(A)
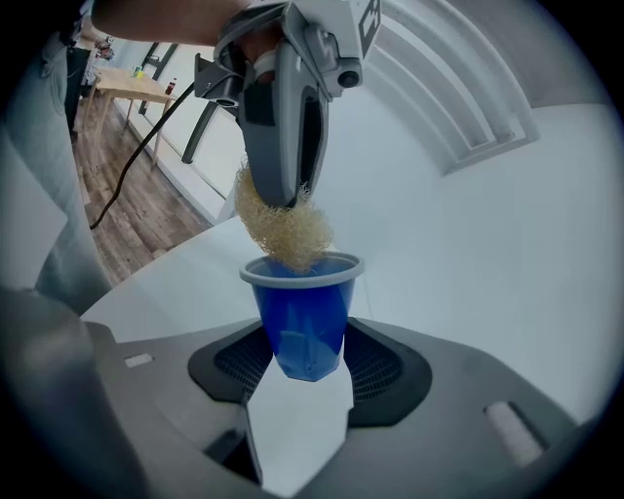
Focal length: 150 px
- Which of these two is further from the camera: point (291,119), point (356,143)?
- Point (356,143).
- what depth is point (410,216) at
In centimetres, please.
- 80.8 cm.
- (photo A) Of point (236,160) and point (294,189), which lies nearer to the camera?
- Point (294,189).
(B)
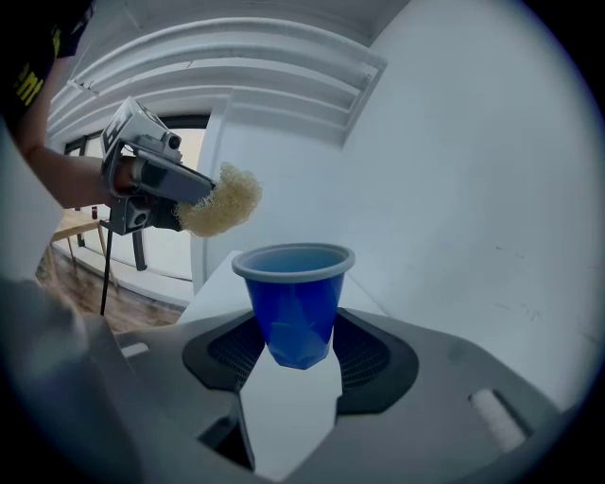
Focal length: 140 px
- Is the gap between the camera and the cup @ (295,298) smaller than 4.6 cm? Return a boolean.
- False
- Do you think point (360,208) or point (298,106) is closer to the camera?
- Point (360,208).
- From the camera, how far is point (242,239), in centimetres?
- 106.2 cm.
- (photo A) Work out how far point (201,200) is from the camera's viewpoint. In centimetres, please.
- 114.8 cm.
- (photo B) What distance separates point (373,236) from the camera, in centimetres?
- 57.2 cm.
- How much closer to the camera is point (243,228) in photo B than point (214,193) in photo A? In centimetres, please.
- 24.8 cm.
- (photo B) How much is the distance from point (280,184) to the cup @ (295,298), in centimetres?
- 105.3 cm.
